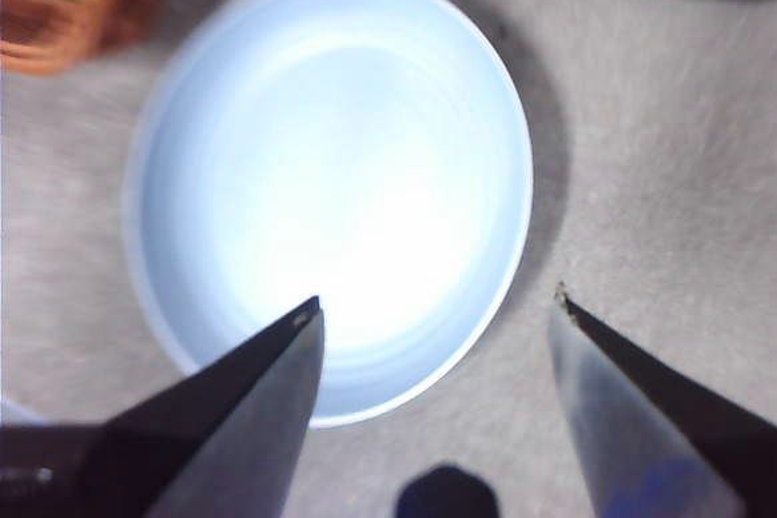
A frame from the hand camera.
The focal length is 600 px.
Query: In the direction the gripper is pointing, how far off is the blue plate at pixel x=202, y=319 (centimeters)? Just the number.
Result: 15.5
Query: how far is the blue plate at pixel x=202, y=319 off the gripper centerline, left or right (centimeters)?
Result: left by 11.9
